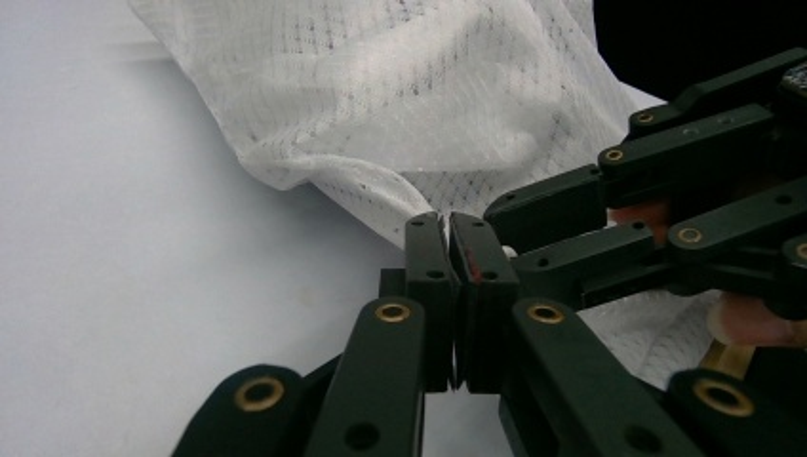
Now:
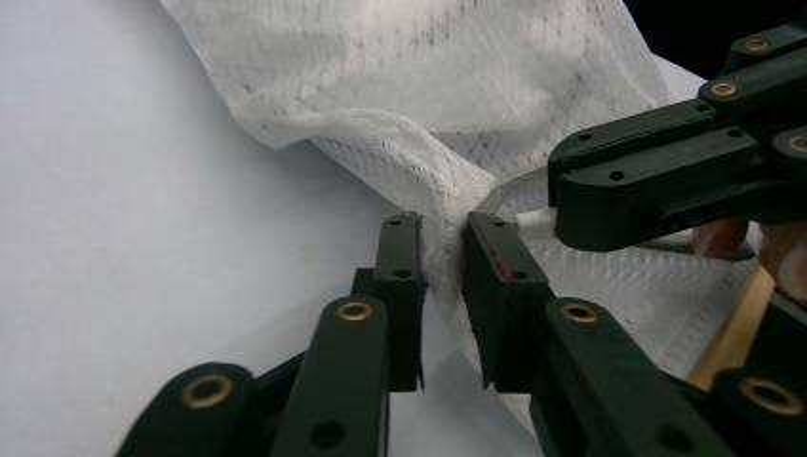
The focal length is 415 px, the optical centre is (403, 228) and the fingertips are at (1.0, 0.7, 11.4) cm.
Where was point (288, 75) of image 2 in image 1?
[288, 125]
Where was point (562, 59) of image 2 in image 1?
[540, 105]
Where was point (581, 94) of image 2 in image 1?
[559, 135]
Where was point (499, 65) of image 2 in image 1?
[481, 111]
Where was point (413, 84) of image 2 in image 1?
[400, 129]
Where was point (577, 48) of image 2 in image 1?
[554, 95]
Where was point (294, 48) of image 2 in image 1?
[293, 102]
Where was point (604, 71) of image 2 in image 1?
[579, 115]
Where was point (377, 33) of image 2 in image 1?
[366, 85]
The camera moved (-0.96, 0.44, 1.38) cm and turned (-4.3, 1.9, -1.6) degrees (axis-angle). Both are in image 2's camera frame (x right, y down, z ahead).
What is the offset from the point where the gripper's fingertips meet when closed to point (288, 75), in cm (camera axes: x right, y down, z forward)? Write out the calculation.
Same point in image 1: (288, 125)
Lens distortion: small
Corrected for the turn = (288, 125) rotated by (4.3, -1.9, 1.6) degrees = (274, 87)
Parallax in x = 274 - 288 = -14 px
Pixels from centre = 274 - 403 = -129 px
Depth = (focal length * move right - pixels from centre * move ahead) / parallax = (415 * (-0.96) - (-129) * 1.38) / (-14) = (-398.4 - (-178.02)) / (-14) = -220.38 / (-14) = 15.7 cm
Right of the camera = (x - centre x) * depth / focal length = (288 - 403) * 15.7 / 415 = -4.4 cm
Down from the camera = (y - centre y) * depth / focal length = (75 - 228) * 15.7 / 415 = -5.8 cm
From the fingertips = (right, down, depth) - fingertips = (-4.4, -5.8, 15.7) - (1.0, 0.7, 11.4) = (-5.4, -6.5, 4.3) cm
Between the fingers? no
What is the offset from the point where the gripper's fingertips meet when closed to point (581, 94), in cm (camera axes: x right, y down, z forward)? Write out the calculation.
Same point in image 1: (559, 135)
Lens distortion: small
Corrected for the turn = (559, 135) rotated by (4.3, -1.9, 1.6) degrees = (549, 107)
Parallax in x = 549 - 581 = -32 px
Pixels from centre = 549 - 403 = 146 px
Depth = (focal length * move right - pixels from centre * move ahead) / parallax = (415 * (-0.96) - 146 * 1.38) / (-32) = (-398.4 - 201.48) / (-32) = -599.88 / (-32) = 18.7 cm
Right of the camera = (x - centre x) * depth / focal length = (581 - 403) * 18.7 / 415 = 8.0 cm
Down from the camera = (y - centre y) * depth / focal length = (94 - 228) * 18.7 / 415 = -6.0 cm
From the fingertips = (right, down, depth) - fingertips = (8.0, -6.0, 18.7) - (1.0, 0.7, 11.4) = (7.0, -6.7, 7.3) cm
Between the fingers? no
